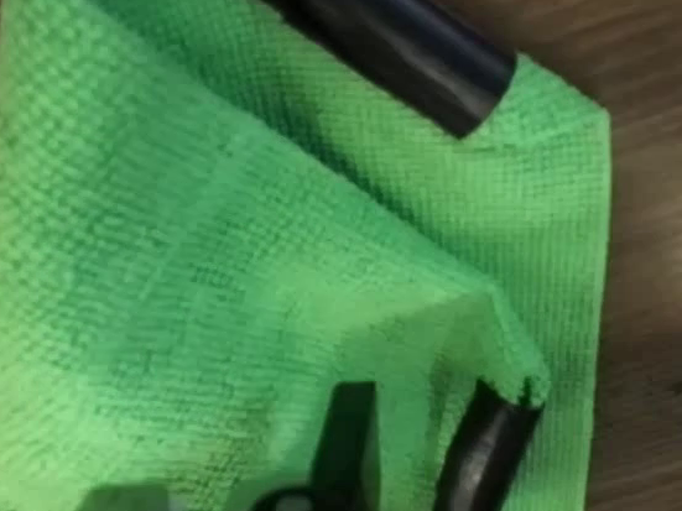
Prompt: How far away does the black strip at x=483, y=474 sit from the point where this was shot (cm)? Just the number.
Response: 20.0

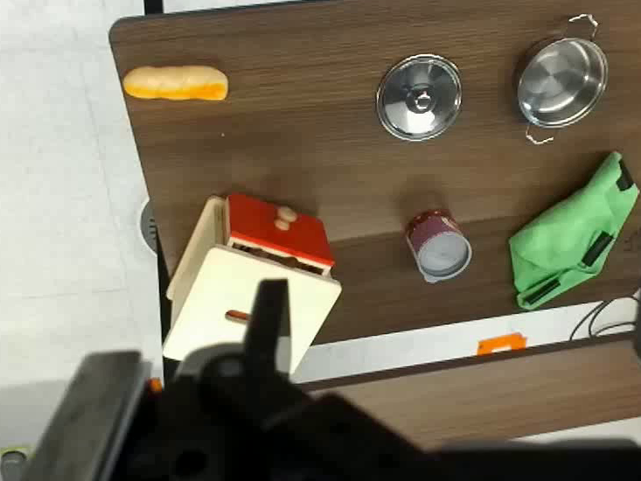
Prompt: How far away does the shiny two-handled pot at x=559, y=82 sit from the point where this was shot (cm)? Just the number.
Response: 70.2

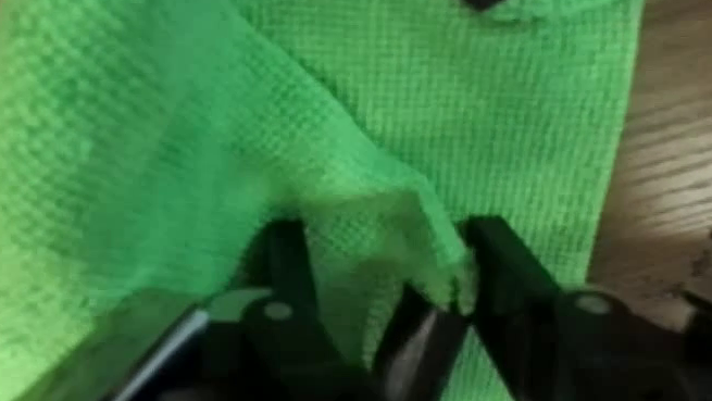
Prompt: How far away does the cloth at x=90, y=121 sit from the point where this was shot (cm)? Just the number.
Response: 11.7

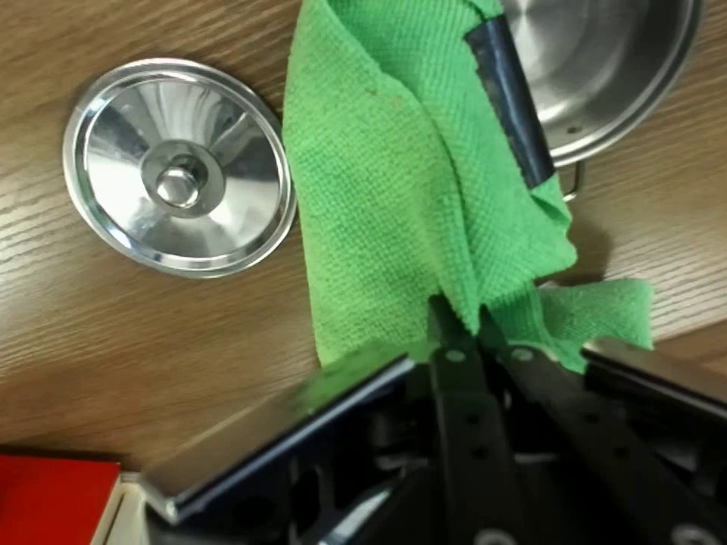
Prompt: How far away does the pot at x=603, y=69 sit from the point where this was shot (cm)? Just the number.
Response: 21.5

